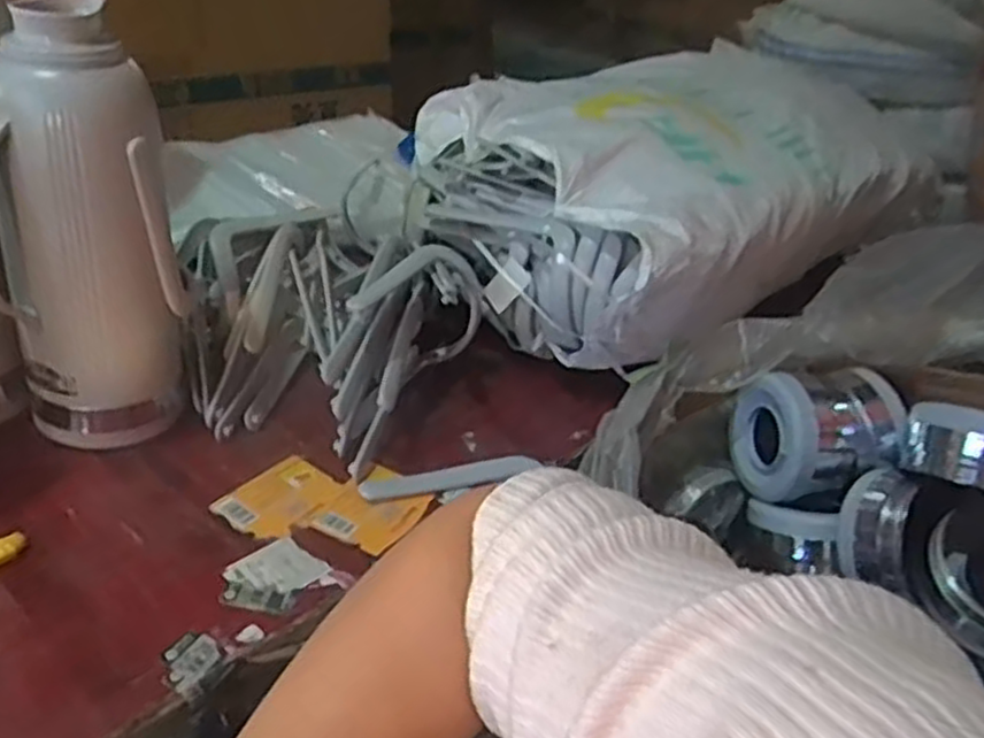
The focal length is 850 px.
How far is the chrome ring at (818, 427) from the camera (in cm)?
89.0
